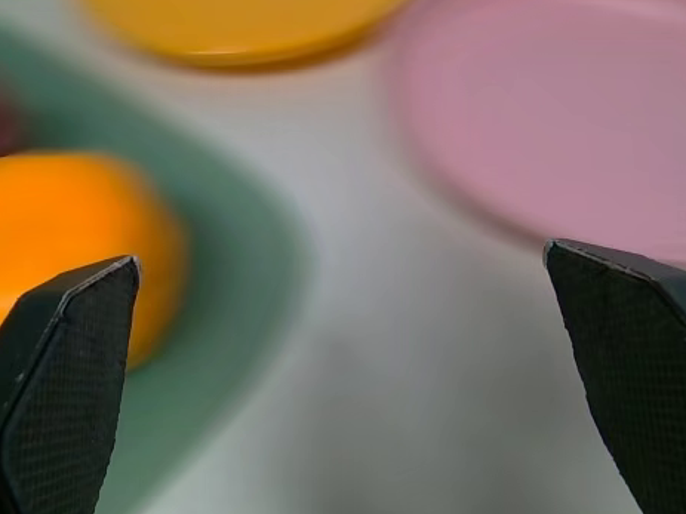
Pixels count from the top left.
depth at the orange ball at x=25, y=255:
14.7 cm
the surface at x=677, y=507 depth estimate:
7.4 cm
the surface at x=39, y=332 camera range:
6.5 cm
the surface at x=363, y=46 camera distance:
31.1 cm
front-most of the surface at x=80, y=328, the surface at x=350, y=510:
The surface at x=80, y=328
the surface at x=27, y=504 distance to camera:
5.8 cm
measured depth of the surface at x=100, y=421:
7.8 cm
